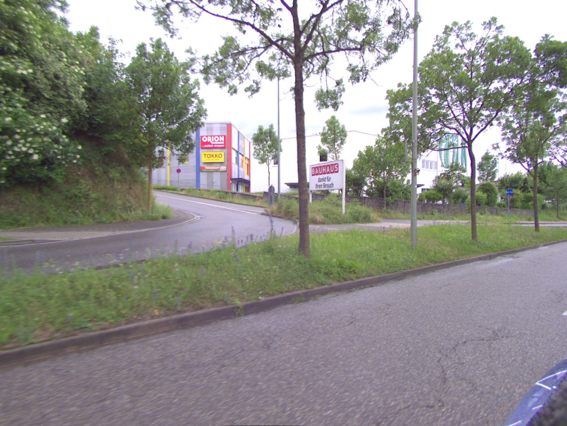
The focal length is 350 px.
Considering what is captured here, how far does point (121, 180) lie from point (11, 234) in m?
6.58

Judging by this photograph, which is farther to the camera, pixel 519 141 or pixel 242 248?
pixel 519 141

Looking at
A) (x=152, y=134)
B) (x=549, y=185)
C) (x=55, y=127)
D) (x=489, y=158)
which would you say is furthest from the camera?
(x=549, y=185)

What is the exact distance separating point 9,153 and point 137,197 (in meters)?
5.75

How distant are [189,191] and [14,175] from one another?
28.5 meters

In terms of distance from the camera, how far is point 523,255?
1338cm

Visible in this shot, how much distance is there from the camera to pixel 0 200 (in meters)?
11.6

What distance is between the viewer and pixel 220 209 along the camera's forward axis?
24311mm

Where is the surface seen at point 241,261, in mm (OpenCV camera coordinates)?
(-809, 898, 6715)

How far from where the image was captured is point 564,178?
59016mm

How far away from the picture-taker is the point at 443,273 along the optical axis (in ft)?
29.4

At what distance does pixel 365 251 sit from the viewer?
355 inches

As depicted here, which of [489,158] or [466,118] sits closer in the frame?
[466,118]

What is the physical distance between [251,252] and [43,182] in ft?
32.8

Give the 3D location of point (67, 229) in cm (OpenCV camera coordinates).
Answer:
(-709, 53, 1118)

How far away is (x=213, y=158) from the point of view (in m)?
51.1

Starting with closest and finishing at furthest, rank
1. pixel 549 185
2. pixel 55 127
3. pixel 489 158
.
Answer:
1. pixel 55 127
2. pixel 489 158
3. pixel 549 185

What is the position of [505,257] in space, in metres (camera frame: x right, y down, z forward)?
(7.80, 1.51, 12.86)

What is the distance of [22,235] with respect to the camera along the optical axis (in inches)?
367

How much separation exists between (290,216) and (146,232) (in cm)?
866

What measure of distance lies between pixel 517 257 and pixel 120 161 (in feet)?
55.2

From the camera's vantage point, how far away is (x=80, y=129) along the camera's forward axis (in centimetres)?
1503

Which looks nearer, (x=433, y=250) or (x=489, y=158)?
(x=433, y=250)
